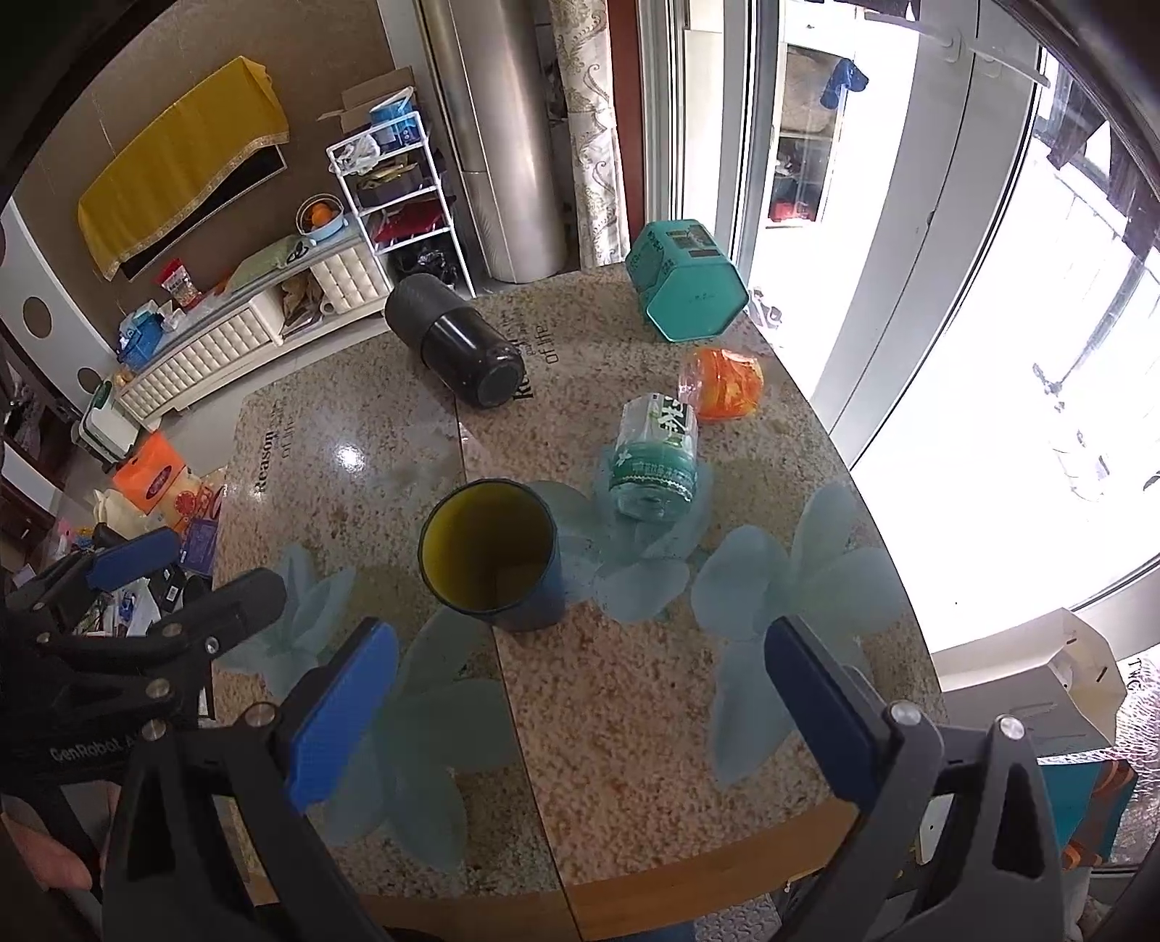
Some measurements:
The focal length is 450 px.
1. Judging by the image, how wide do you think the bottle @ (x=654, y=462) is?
5.8 centimeters
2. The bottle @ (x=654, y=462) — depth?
30.0 centimeters
